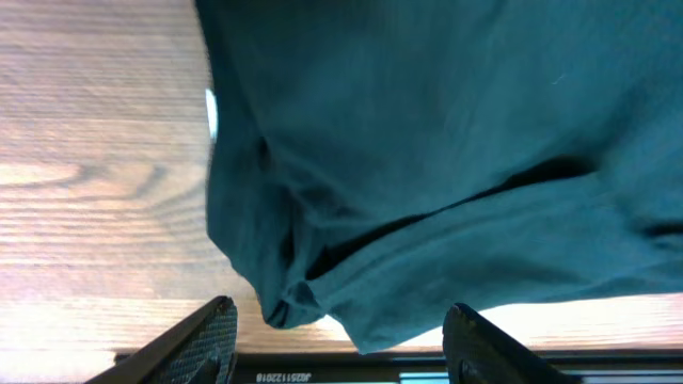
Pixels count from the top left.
**Question:** fingertips to the black garment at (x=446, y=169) under 5 centimetres? True or false?
**Answer:** False

